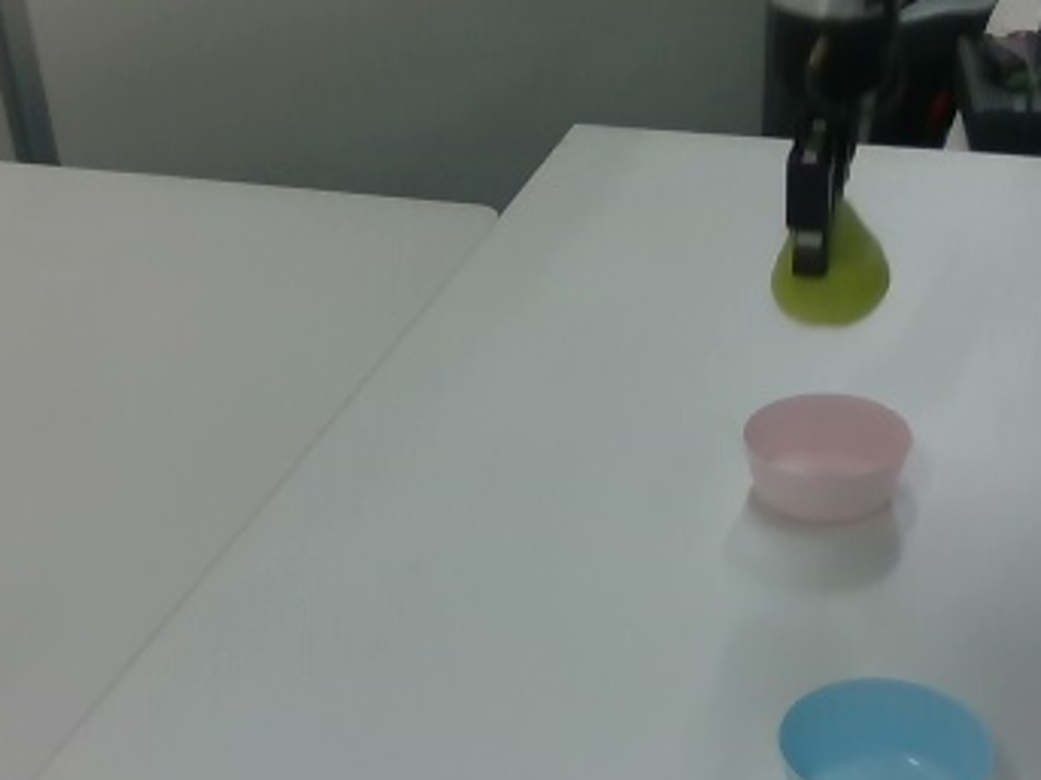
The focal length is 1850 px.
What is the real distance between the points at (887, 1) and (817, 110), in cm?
8.0
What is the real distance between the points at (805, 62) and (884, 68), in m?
0.052
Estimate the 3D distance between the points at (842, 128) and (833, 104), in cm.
3.0
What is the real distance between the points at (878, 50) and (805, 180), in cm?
8.7
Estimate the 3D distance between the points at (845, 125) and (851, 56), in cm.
5.5
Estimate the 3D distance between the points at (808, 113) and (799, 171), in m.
0.038
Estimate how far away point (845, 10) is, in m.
1.098
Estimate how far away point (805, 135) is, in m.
1.156
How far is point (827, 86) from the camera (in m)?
1.136
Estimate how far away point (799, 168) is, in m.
1.144
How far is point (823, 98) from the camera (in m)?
1.141
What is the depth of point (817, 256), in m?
1.217
